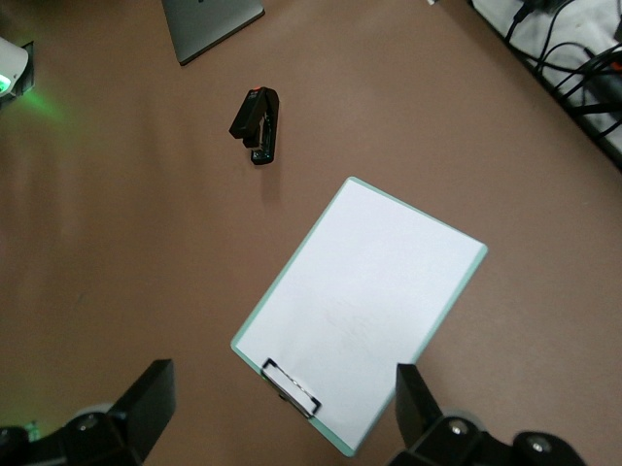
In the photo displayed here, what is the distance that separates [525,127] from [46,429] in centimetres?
86.1

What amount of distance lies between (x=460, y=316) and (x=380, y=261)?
0.121m

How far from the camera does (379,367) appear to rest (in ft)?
1.527

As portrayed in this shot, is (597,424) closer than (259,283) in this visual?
Yes

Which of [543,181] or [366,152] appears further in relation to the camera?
[366,152]

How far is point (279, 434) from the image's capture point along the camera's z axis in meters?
0.480

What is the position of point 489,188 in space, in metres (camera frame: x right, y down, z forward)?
(0.234, -0.061, 0.497)

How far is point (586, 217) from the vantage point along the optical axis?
1.465 feet

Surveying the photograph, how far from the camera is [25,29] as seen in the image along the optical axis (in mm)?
1122

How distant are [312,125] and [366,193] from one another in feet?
0.545

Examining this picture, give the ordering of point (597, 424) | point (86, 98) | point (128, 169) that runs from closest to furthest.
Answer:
point (597, 424) → point (128, 169) → point (86, 98)

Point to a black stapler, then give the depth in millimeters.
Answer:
[258,125], 609 millimeters

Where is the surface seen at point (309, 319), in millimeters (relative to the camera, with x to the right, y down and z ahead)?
(-5, 117, 517)

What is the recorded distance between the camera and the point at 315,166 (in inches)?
23.72

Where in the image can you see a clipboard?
(364, 311)

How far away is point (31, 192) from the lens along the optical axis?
0.836 meters

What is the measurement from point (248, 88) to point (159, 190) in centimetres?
25.5

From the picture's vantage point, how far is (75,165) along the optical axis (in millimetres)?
815

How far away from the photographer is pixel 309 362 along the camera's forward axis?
49.6 centimetres
